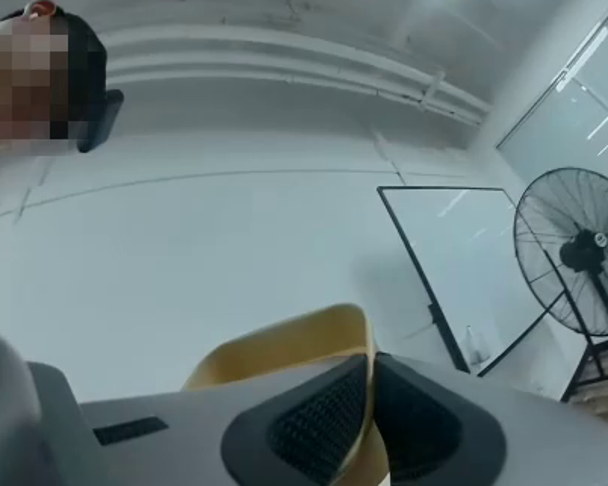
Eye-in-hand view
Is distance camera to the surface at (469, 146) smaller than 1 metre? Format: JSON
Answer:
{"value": false}
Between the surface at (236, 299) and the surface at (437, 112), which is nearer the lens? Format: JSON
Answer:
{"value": "surface at (236, 299)"}
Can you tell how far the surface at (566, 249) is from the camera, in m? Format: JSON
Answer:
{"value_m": 0.56}
